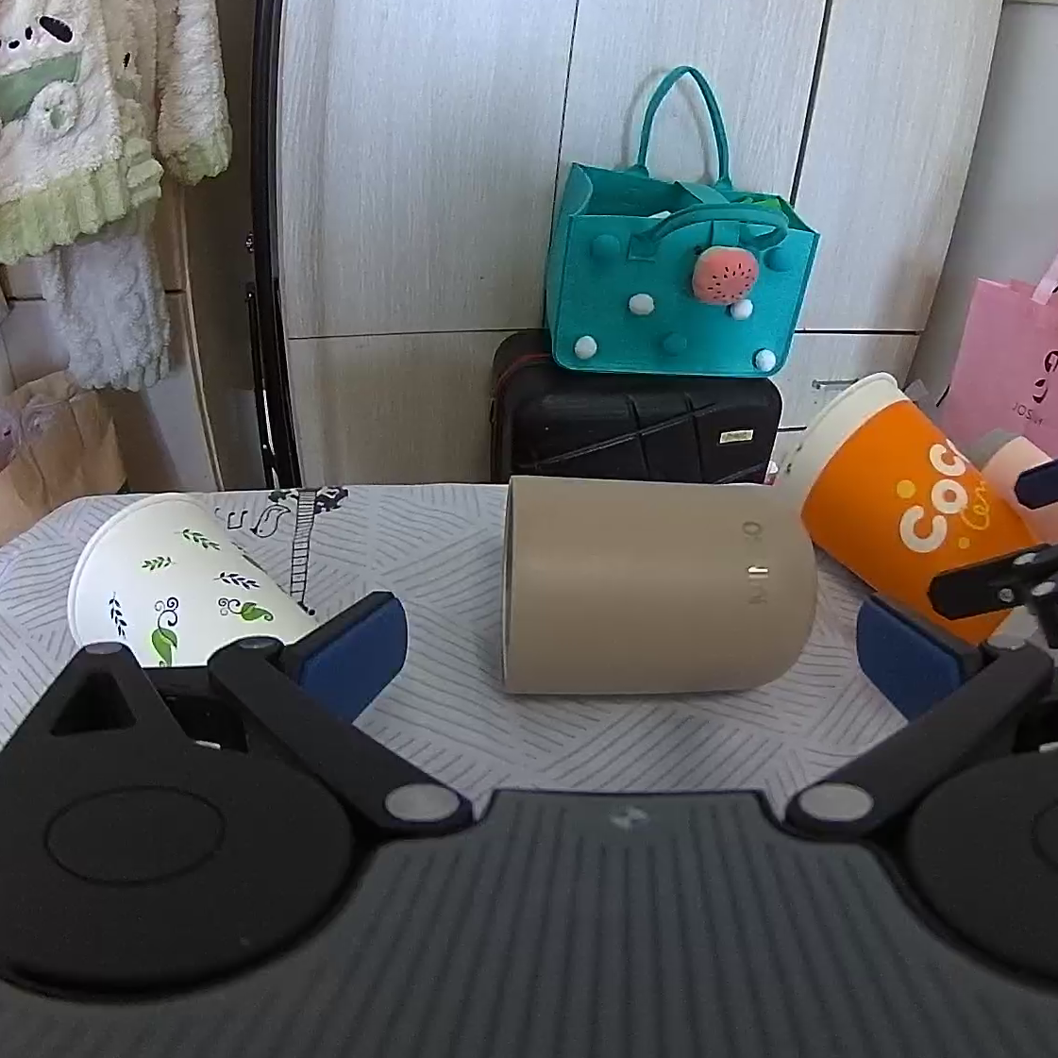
[request] Keeping the camera still, which direction would the white paper cup @ (x=161, y=582) have to move to be centred left-to-right in the image? Answer left or right. Answer in JSON.
[reply] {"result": "right"}
[request] Going by the photo, to move the tan cup @ (x=633, y=586) to where the white paper cup @ (x=161, y=582) is, would you go right or left? Answer in JSON.
[reply] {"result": "left"}
[request] On the screen, to get to the teal bag @ (x=670, y=279), which vertical direction does the white paper cup @ (x=161, y=582) need to take? Answer in JSON.
[reply] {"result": "up"}
